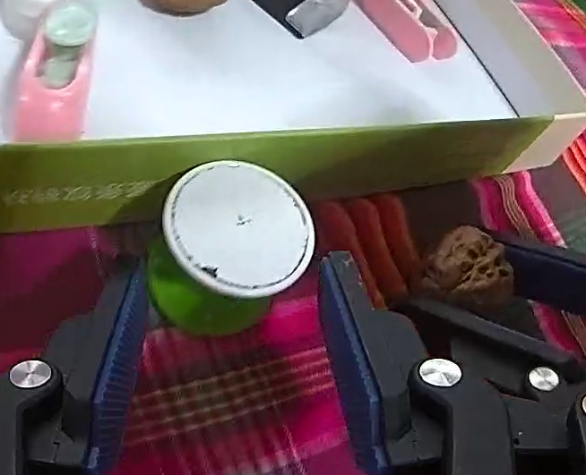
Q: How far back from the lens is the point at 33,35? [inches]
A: 6.0 in
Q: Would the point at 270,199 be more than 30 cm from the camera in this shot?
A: no
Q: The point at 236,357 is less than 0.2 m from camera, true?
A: yes
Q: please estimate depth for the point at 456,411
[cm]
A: 7.7 cm
